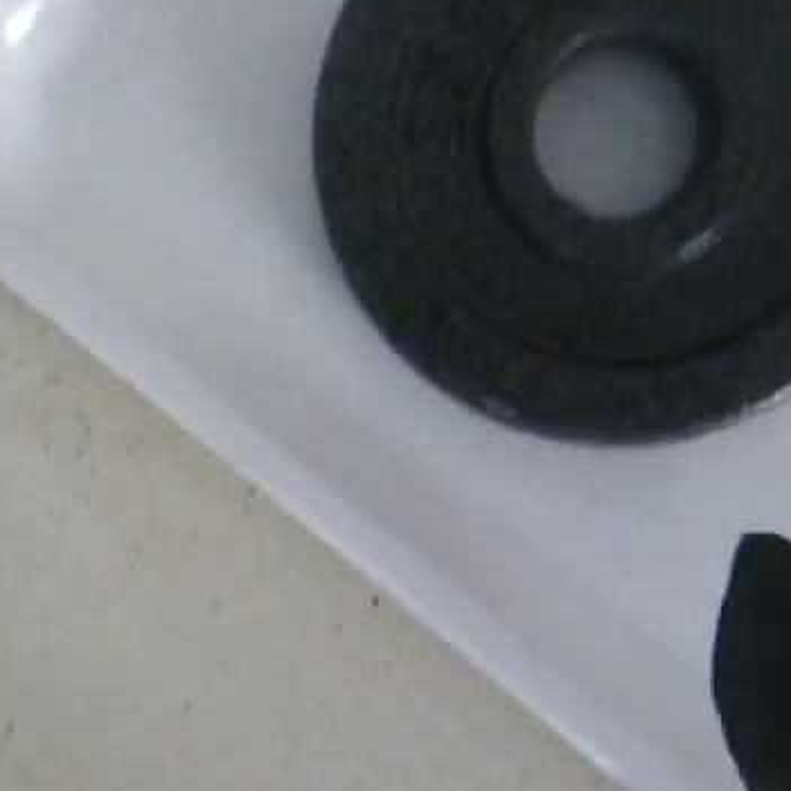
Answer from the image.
am i left of the black plate near [629, 127]
Reply YES or NO.
YES
Find the gripper displacement, left-right and up-down in the camera view, that aligns it with the white tray near [206, 194]. [m] A rough figure will do.
0.01 m to the left, 0.03 m up
Would moving the gripper 0.2 m in its pointing direction leave it still before the white tray near [206, 194]? Reply YES or NO.
NO
